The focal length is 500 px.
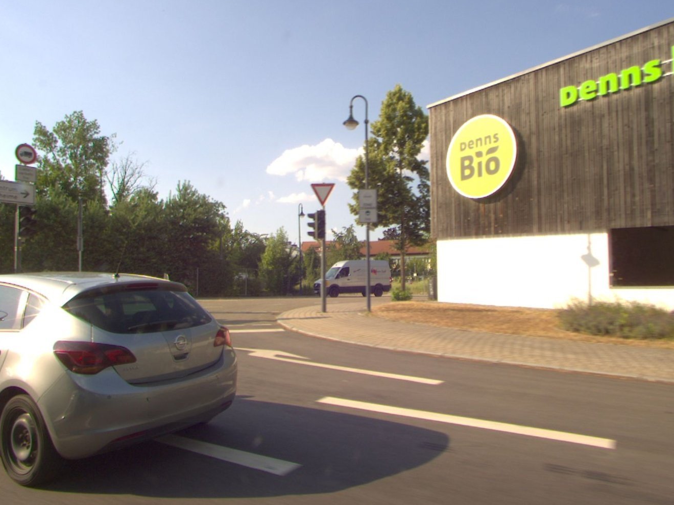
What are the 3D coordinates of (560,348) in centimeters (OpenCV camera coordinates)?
(412, 171, 927)

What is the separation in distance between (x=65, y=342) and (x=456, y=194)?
1824 cm

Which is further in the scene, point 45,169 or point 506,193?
point 45,169

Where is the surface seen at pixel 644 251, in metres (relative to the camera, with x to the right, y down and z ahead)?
(12.65, -0.03, 20.76)

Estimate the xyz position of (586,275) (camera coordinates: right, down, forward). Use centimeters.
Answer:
(815, 72, 1644)

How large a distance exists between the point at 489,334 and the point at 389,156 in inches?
506

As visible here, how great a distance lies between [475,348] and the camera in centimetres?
928

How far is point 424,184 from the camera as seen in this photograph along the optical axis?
2337 cm

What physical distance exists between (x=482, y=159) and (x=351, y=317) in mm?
8335

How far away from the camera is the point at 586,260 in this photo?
16.5m

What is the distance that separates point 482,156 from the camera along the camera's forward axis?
19075mm

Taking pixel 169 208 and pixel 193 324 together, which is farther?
pixel 169 208

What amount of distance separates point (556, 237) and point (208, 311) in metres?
15.7

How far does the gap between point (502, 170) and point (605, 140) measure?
11.4ft

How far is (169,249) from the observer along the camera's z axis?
112ft

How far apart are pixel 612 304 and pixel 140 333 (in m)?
12.7

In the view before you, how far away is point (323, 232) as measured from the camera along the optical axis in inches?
651

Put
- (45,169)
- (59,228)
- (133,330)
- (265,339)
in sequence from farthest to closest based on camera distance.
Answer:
(45,169) > (59,228) > (265,339) > (133,330)

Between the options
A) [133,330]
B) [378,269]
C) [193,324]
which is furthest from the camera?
[378,269]

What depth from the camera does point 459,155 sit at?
1989 centimetres

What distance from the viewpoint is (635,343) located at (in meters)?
9.98

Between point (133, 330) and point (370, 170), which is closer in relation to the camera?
point (133, 330)

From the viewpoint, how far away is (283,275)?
1487 inches
